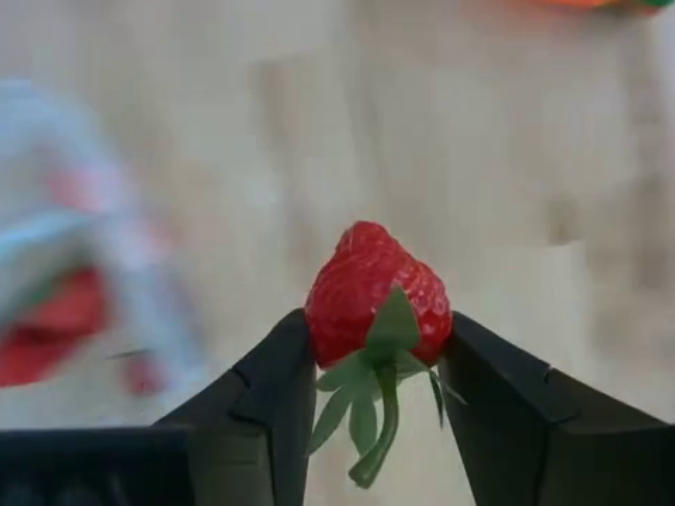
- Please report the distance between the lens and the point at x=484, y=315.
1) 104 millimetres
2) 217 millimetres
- 2
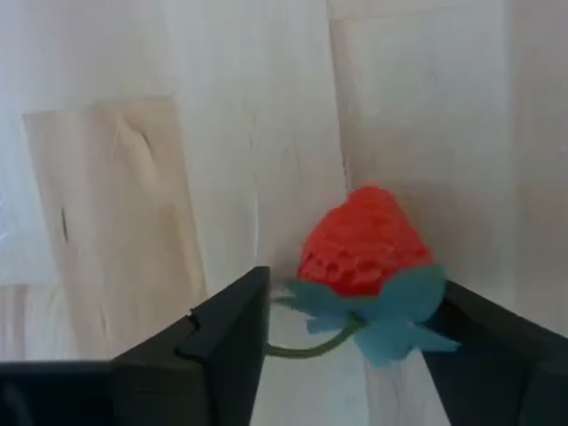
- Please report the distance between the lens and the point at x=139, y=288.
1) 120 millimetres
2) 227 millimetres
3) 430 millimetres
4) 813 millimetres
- 1
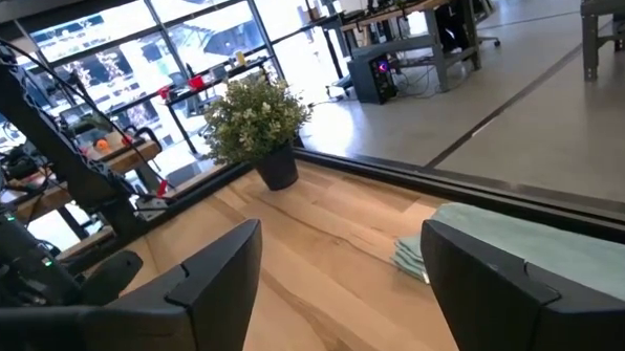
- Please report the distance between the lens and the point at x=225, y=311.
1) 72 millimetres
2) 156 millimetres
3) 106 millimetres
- 1
